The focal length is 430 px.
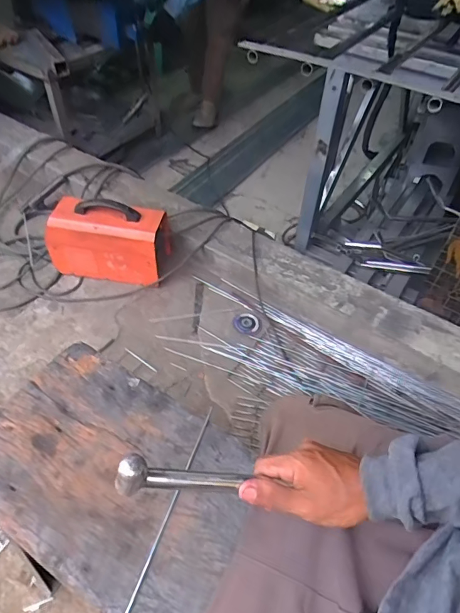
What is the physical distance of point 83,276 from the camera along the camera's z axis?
131.4cm

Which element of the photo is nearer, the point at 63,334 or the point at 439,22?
the point at 439,22

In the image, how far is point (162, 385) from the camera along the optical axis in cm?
110.2

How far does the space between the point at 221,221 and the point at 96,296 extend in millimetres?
452

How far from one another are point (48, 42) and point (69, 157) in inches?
19.89

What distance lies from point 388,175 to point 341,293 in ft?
3.901

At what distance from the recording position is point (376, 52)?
1004mm

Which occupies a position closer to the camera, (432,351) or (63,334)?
(432,351)

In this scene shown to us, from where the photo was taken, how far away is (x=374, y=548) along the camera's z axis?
0.439m

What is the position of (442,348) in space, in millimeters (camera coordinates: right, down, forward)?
(525, 105, 1056)

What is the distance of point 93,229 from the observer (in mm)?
1194

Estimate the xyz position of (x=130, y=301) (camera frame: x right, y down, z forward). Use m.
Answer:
(-0.298, -0.014, 1.272)

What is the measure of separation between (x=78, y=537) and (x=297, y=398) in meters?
0.355

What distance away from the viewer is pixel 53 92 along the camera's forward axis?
1.727 meters

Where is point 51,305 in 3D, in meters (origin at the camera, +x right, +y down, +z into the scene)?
(-0.527, -0.003, 1.260)

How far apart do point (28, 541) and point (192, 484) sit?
25.1cm

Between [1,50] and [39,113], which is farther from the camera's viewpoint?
[39,113]

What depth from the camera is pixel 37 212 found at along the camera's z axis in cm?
148.6

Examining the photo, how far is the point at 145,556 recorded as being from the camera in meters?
0.497

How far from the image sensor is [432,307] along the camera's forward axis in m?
1.210

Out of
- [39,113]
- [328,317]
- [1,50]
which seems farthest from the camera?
[39,113]

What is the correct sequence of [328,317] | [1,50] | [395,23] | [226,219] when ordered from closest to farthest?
1. [395,23]
2. [328,317]
3. [226,219]
4. [1,50]

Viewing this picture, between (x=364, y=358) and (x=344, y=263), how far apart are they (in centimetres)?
53.9
